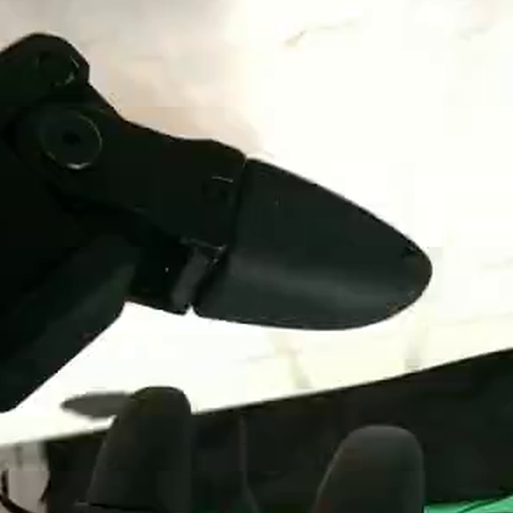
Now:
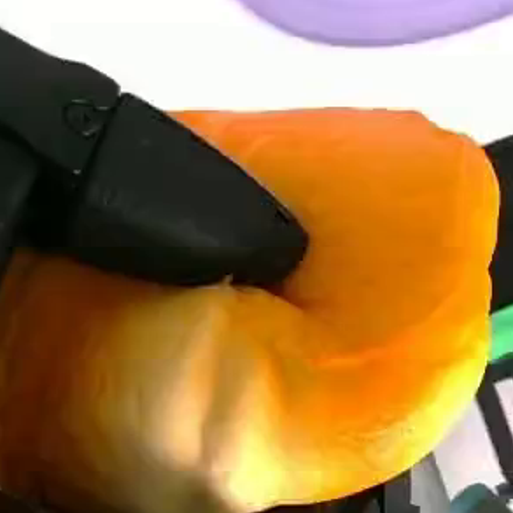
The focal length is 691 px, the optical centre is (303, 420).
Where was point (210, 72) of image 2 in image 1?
[501, 254]
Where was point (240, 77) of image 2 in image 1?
out of view
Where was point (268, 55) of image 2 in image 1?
out of view
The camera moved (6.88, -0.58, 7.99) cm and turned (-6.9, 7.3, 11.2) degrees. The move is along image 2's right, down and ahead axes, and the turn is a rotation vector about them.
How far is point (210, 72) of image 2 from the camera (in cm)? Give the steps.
In image 1: (501, 254)
Lens distortion: small
With the camera's turn undone = (501, 254) rotated by (6.9, -7.3, -11.2) degrees = (371, 141)
Disparity in x = 371 - 210 = 161 px
Pixels from centre = 371 - 303 = 68 px
Depth = (focal length * move right - pixels from centre * move ahead) / disparity = (691 * 6.88 - 68 * 7.99) / 161 = (4754.08 - 543.32) / 161 = 4210.76 / 161 = 26.2 cm
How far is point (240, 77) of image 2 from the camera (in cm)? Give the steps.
In image 1: out of view, so can't triangulate
Estimated depth: about 27.0 cm
